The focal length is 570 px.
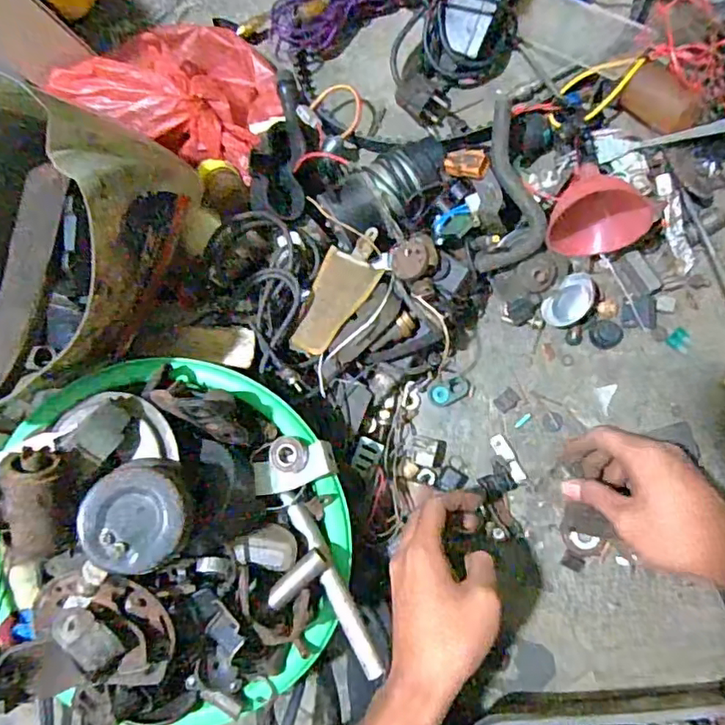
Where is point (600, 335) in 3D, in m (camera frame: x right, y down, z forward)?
(0.213, -0.024, 0.506)

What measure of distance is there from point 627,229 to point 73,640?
0.493 metres

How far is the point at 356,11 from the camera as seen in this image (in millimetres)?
539

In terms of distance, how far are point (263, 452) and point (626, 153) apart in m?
0.391

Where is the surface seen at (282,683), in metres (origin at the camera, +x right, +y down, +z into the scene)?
(-0.061, 0.245, 0.431)

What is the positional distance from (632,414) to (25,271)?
0.495 metres

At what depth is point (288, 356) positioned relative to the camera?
0.486m

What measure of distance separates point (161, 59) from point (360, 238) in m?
0.251

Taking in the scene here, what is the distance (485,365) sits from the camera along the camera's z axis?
20.58 inches

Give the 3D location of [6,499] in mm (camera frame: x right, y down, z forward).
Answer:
(-203, 78, 323)

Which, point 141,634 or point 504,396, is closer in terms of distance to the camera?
point 141,634

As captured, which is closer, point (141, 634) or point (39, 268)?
point (141, 634)

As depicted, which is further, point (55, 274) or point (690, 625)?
point (690, 625)

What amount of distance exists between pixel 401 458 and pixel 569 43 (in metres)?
0.408

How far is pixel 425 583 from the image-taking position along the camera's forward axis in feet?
1.283

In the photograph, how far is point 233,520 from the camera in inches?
15.31

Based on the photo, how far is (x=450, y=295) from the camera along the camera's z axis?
485 mm

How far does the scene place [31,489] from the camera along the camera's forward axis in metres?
0.326

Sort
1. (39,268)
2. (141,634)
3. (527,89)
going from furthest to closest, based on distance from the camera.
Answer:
(527,89) > (39,268) > (141,634)

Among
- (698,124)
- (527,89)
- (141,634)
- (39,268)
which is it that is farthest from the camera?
(527,89)

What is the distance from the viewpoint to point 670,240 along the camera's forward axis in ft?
1.585

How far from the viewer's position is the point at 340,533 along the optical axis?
0.429 m

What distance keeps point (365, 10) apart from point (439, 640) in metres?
0.547
